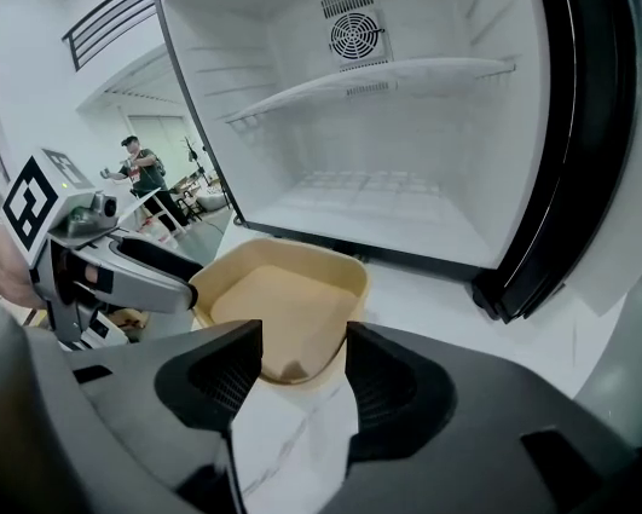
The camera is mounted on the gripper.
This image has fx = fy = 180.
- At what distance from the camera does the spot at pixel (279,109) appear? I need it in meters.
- approx. 0.295 m
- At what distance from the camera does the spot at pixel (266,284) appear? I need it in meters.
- approx. 0.202 m
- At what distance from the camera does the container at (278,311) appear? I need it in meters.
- approx. 0.172 m
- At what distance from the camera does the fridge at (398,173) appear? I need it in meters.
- approx. 0.309 m
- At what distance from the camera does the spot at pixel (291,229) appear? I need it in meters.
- approx. 0.266 m
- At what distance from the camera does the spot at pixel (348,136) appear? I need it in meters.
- approx. 0.311 m
